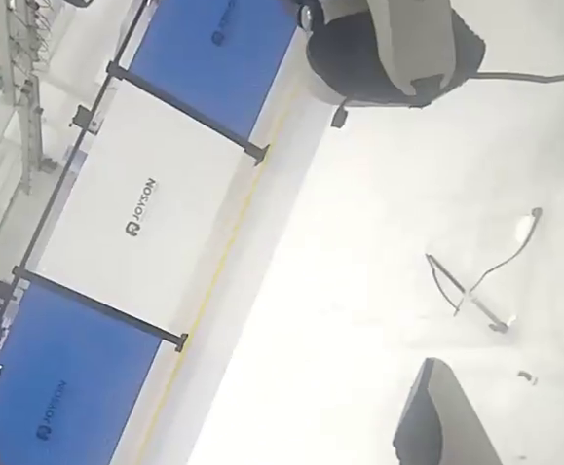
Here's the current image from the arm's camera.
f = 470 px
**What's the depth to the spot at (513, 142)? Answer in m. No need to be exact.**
0.37m.

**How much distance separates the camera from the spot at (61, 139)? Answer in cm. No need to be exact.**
534cm.

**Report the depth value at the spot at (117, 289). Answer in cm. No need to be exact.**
299cm.

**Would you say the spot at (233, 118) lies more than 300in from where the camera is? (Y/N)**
N.

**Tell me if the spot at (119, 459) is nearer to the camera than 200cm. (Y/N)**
N.

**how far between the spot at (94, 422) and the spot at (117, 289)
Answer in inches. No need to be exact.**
36in.

